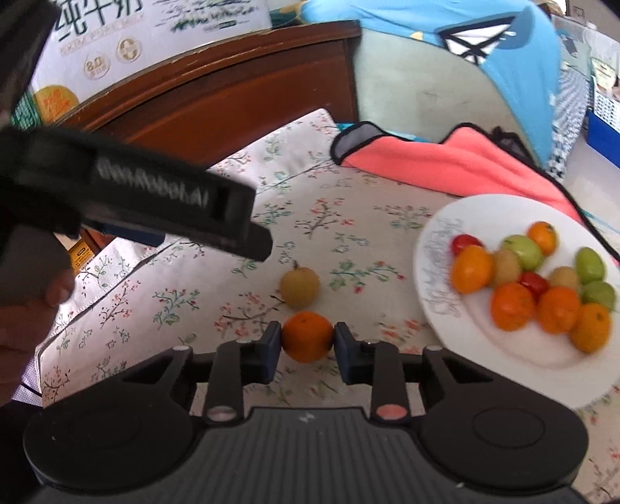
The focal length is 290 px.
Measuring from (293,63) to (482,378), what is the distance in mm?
400

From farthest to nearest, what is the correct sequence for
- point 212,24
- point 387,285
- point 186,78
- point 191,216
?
point 212,24, point 186,78, point 387,285, point 191,216

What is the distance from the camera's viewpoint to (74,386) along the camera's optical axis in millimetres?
180

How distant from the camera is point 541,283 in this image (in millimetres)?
151

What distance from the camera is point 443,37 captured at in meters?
0.247

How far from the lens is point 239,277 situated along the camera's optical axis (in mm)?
233

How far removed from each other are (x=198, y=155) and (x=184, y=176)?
0.906 ft

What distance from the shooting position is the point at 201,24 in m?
0.255

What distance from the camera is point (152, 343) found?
20.3cm

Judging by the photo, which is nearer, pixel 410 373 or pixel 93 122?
pixel 410 373

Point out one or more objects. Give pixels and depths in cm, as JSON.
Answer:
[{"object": "yellow-brown pear-like fruit", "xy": [300, 289], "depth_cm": 19.1}, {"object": "plate", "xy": [484, 217], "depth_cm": 22.1}, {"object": "floral cloth", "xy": [349, 201], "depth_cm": 28.0}]

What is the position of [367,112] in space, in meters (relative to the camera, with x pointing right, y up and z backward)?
(0.105, 0.251, -0.436)

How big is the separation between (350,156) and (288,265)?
0.160 meters

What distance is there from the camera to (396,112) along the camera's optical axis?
391 millimetres

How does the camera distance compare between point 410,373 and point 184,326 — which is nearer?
point 410,373

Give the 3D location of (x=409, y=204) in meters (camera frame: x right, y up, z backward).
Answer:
(0.102, 0.056, -0.267)

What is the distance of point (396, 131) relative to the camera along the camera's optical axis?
413 millimetres

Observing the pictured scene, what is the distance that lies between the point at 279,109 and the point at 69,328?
0.376m
